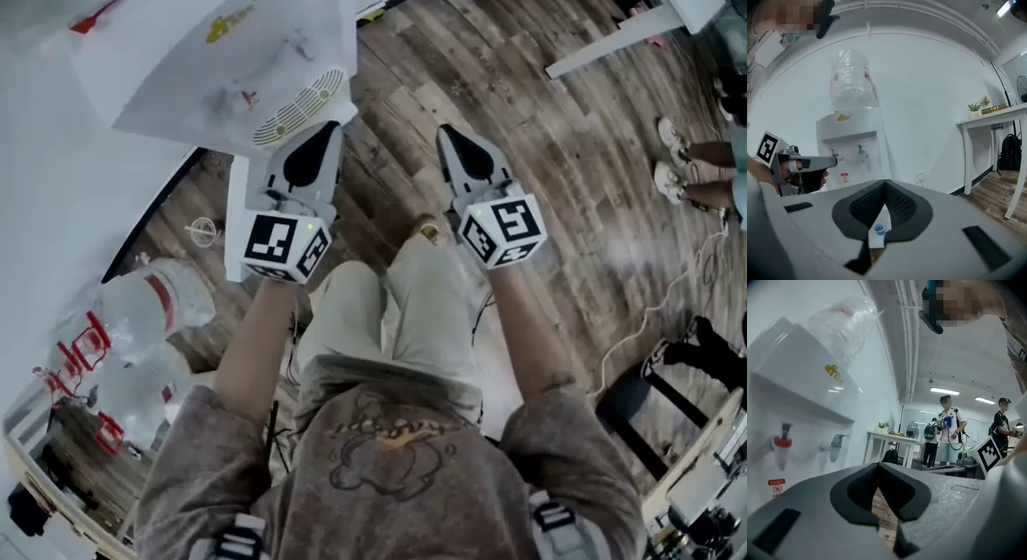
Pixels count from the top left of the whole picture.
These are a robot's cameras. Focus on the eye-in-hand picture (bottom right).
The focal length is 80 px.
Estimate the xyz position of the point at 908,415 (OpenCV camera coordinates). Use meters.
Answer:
(1.127, -0.235, 4.163)

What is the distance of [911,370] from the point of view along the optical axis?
2406 mm

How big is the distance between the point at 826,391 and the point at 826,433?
4.23 inches

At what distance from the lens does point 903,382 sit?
3.270 meters

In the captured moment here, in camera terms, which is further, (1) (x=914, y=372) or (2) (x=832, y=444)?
(1) (x=914, y=372)

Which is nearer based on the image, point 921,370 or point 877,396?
point 877,396

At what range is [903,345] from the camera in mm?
1898

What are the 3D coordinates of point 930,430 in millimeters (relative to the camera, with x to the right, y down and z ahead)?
(1398, 319, 2487)

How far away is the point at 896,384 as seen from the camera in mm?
2603

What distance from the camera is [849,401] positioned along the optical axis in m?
0.200

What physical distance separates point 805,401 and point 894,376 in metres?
2.470

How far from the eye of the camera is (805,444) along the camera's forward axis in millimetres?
119

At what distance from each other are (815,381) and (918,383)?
4445 mm

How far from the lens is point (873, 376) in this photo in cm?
99.0

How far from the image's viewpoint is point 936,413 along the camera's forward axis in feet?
12.985

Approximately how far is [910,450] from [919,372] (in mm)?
3580

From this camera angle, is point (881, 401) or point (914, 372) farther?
point (914, 372)
